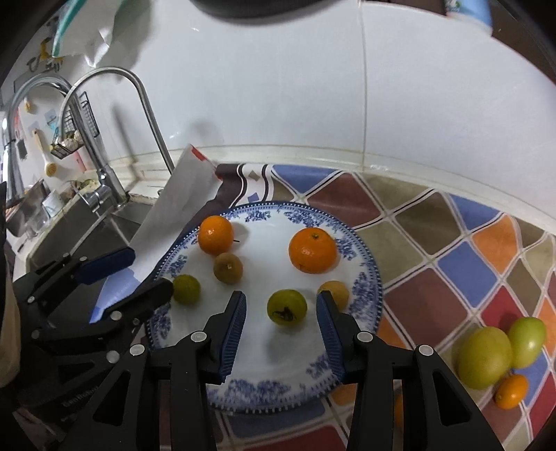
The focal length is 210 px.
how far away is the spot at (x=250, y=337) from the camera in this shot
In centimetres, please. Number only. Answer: 15.6
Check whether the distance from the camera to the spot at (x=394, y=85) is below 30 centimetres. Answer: yes
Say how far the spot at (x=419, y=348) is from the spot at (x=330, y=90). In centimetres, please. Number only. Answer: 23.9
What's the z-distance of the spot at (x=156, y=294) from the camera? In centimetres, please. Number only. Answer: 11.8
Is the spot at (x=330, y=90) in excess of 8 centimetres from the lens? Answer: yes
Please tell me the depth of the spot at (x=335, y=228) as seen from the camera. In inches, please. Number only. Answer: 8.4
